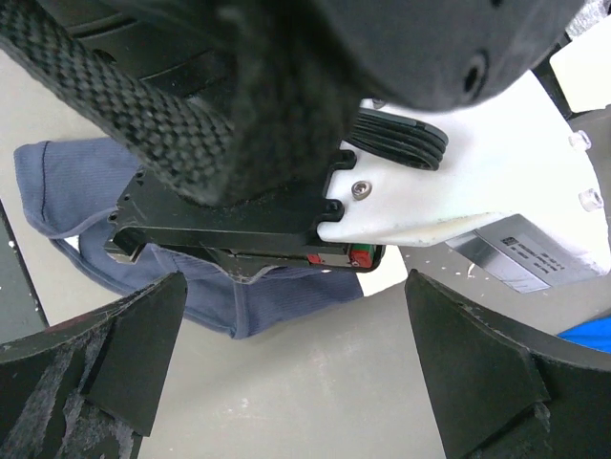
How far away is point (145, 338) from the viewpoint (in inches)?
4.39

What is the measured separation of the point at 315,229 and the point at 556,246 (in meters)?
0.061

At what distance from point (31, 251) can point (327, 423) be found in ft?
0.839

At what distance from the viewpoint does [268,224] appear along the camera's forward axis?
0.361ft

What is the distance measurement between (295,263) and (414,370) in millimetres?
200

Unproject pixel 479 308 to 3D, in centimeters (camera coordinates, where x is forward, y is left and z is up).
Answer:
(10.7, -5.0, -2.2)

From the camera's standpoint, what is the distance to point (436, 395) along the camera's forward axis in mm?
119

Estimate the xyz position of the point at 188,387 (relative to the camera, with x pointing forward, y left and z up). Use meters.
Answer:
(0.277, 0.087, -0.115)

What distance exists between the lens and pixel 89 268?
0.893ft

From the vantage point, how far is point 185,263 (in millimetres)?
276

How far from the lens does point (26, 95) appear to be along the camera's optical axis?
27.5 cm

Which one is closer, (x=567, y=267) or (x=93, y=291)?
(x=567, y=267)

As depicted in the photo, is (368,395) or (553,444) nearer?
(553,444)

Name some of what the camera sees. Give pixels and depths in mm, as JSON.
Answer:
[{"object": "underwear", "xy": [230, 301], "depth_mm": 276}]

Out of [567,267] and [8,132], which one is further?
[8,132]

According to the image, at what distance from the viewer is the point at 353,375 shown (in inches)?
11.01

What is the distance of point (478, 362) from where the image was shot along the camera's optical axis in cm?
9.2
